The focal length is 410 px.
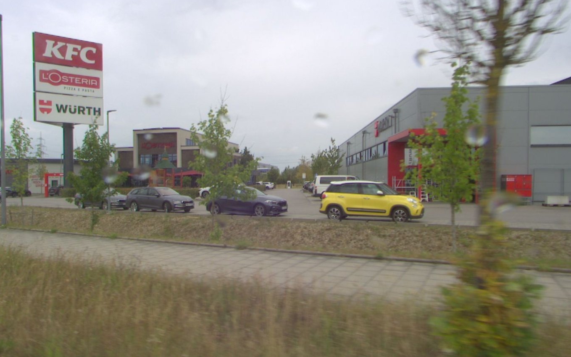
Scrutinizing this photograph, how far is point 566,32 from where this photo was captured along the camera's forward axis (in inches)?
97.2

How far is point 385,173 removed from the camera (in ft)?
112

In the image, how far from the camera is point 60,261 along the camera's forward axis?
6.80 meters

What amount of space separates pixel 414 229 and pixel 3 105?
49.8ft

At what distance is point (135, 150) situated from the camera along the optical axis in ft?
205

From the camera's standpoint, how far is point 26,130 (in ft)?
72.2

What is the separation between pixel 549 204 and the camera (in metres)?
23.8

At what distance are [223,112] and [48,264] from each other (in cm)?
927

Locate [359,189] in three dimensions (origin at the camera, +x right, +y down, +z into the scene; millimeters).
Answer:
(2968, 432, 17235)

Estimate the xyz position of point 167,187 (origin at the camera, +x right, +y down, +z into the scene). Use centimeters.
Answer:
(-1431, 109, 4882)

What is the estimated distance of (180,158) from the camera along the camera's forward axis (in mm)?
61025

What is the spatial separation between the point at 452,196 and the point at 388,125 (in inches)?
856

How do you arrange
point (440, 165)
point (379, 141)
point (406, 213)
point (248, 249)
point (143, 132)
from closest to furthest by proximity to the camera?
point (248, 249) → point (440, 165) → point (406, 213) → point (379, 141) → point (143, 132)

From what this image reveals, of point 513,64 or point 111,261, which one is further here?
point 111,261

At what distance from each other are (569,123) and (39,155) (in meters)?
30.3

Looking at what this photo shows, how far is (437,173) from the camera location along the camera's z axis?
1128 centimetres

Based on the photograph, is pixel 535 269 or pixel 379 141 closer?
pixel 535 269

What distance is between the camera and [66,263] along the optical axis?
6.64m

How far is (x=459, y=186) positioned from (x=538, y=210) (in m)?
14.4

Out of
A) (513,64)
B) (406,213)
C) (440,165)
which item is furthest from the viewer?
(406,213)

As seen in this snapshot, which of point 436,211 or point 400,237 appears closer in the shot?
point 400,237

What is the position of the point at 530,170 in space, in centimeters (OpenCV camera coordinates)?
(1412, -43, 2515)

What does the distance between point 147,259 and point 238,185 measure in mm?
7338
